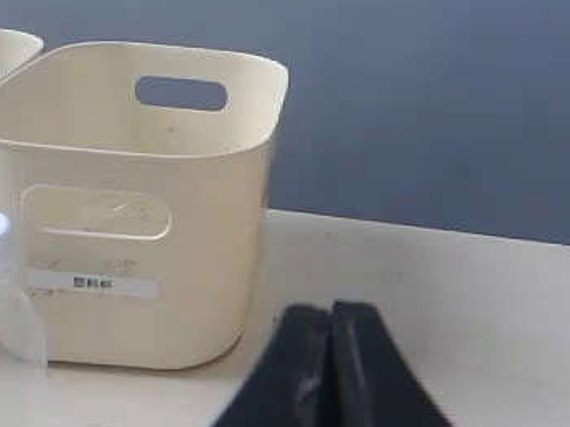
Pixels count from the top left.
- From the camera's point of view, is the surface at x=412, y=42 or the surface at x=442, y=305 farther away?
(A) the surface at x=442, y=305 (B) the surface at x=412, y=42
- (B) the surface at x=412, y=42
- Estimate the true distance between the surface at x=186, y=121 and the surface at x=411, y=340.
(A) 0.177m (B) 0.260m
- (B) 0.260m
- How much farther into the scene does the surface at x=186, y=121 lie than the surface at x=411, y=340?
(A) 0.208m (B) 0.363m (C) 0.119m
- (C) 0.119m
